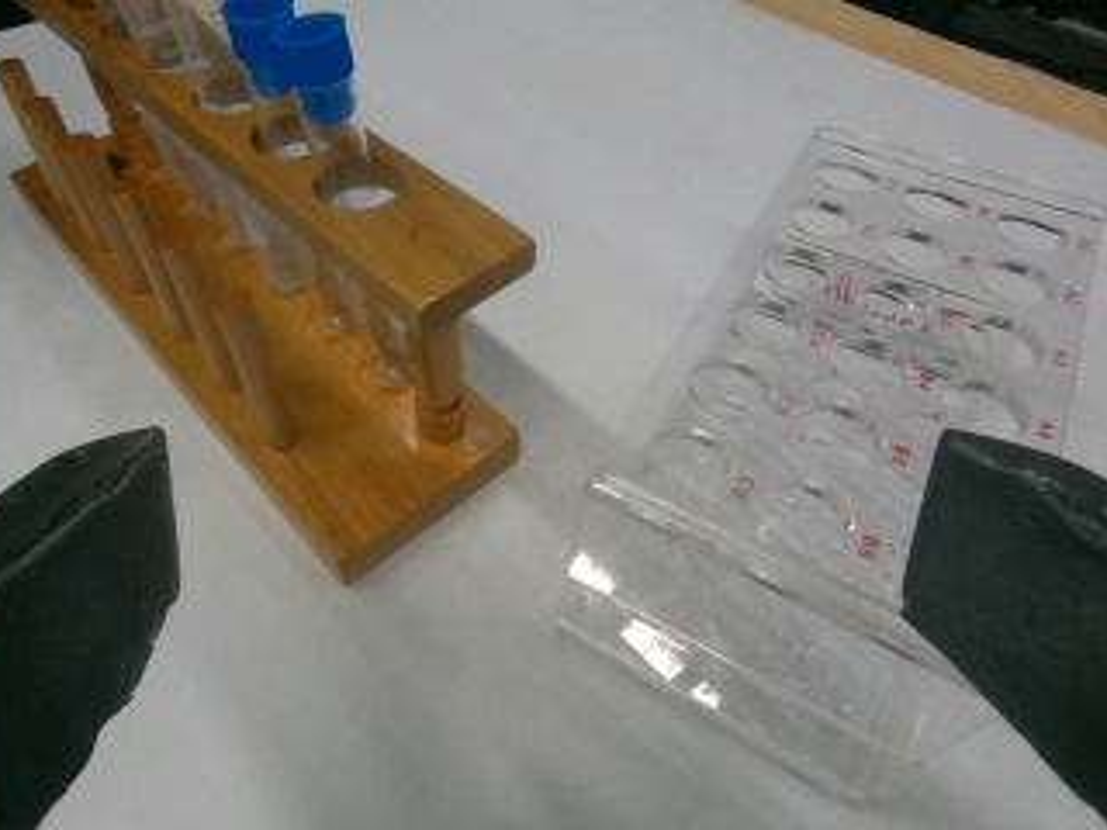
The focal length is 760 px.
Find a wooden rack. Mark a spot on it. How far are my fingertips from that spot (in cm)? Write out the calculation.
Where the fingertips would meet: pixel (521, 458), depth ≈ 11.2 cm
Wooden rack: pixel (368, 458), depth ≈ 21.9 cm
Ahead = object depth − fingertip depth = 21.9 − 11.2 = 10.7 cm
Right of the fingertips ≈ -3.6 cm
Down from the fingertips ≈ 0.6 cm
Distance = √(ahead² + right² + down²) = √(10.7² + (-3.6)² + 0.6²) = 11.3 cm
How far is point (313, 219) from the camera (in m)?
0.178
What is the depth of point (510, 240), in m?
0.171
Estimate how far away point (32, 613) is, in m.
0.061
